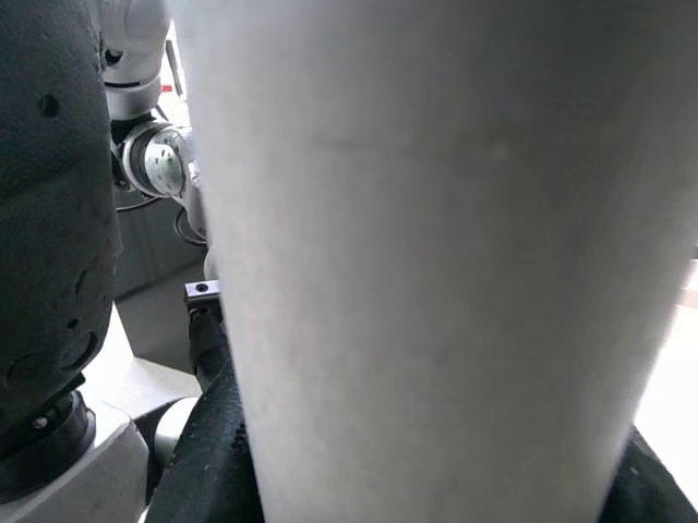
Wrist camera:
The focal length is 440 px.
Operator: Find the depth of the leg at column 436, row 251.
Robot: 5.4 centimetres
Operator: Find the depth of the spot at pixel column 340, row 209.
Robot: 5.8 centimetres
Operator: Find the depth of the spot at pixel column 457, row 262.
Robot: 5.4 centimetres
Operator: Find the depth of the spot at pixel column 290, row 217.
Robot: 6.0 centimetres
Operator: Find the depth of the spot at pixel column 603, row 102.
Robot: 4.9 centimetres
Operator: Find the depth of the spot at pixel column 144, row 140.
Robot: 35.2 centimetres
